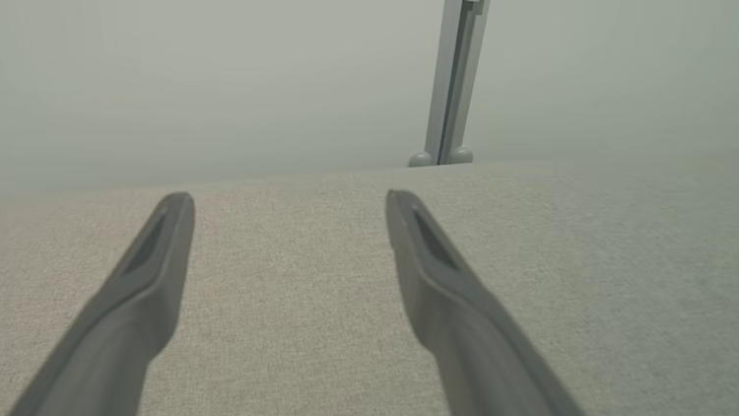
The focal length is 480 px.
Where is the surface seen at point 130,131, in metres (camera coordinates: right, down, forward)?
(-0.358, -0.117, 0.682)

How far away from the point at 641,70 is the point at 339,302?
2.584ft

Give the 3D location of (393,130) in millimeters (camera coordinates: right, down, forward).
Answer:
(43, -134, 815)

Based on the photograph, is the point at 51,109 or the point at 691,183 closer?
the point at 691,183

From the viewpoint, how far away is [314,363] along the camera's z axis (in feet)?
0.97

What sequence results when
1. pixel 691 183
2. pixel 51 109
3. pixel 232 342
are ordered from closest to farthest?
pixel 232 342, pixel 691 183, pixel 51 109

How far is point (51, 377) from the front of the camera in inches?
2.36

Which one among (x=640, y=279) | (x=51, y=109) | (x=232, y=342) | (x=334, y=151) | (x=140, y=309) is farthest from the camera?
(x=334, y=151)

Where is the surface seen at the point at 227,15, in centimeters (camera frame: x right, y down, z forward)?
(-19.7, -27.4, 63.9)

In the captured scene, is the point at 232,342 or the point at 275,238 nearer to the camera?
the point at 232,342

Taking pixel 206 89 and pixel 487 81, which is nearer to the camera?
pixel 206 89

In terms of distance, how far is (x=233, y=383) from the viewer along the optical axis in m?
0.28

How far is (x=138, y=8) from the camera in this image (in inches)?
23.57

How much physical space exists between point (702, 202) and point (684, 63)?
51.2 cm

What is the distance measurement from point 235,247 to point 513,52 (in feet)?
2.02

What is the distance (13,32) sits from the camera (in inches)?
22.19

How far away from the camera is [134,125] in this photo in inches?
26.79

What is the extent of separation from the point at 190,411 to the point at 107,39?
0.55m

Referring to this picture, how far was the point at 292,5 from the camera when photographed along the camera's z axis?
2.160 ft

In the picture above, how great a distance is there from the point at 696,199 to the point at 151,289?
556mm

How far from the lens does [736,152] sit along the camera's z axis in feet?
2.09

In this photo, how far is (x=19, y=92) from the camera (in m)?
0.60

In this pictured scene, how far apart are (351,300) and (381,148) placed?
1.694ft
